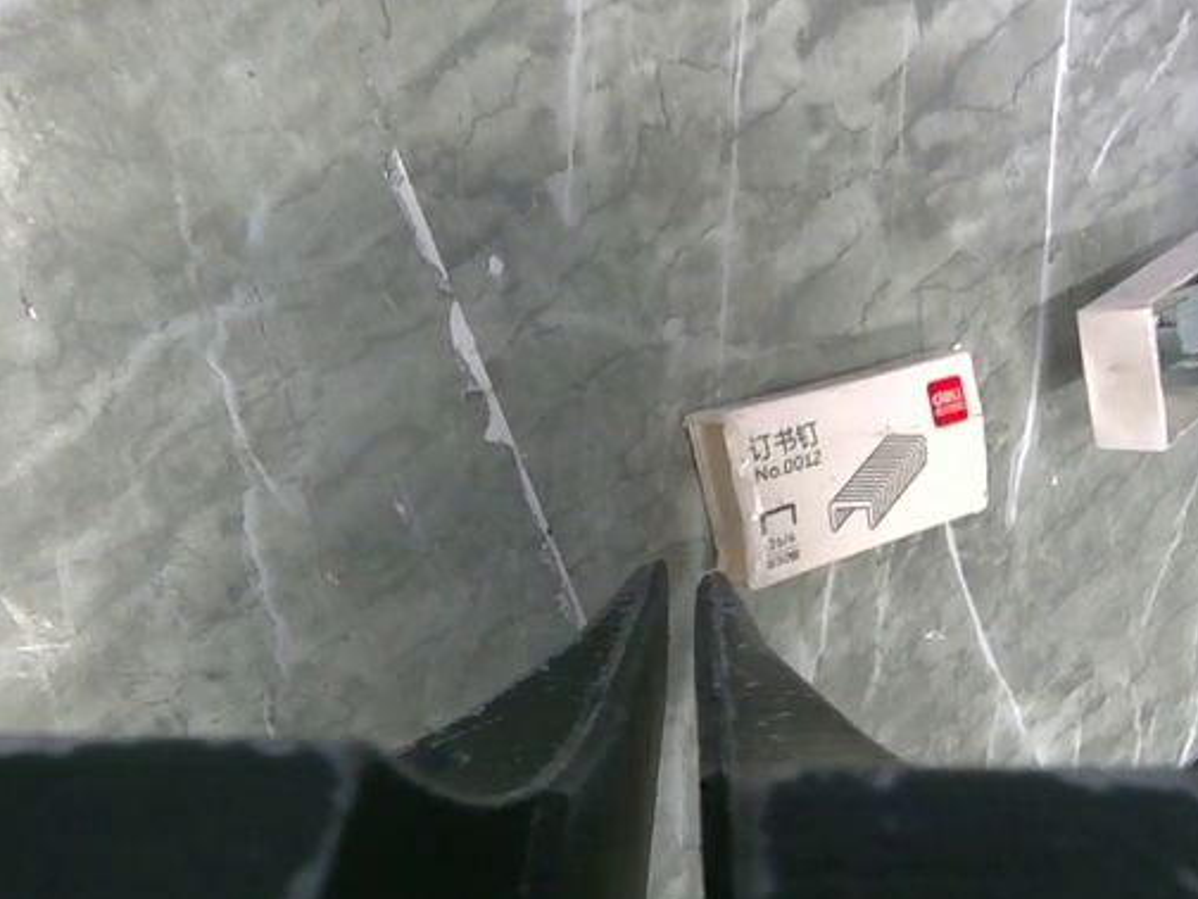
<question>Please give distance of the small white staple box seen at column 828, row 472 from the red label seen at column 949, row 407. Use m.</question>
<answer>0.028 m</answer>
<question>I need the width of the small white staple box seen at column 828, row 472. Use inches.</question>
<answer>1.2 in</answer>
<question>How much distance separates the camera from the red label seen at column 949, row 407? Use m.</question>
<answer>0.168 m</answer>
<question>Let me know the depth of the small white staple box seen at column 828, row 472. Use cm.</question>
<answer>15.7 cm</answer>
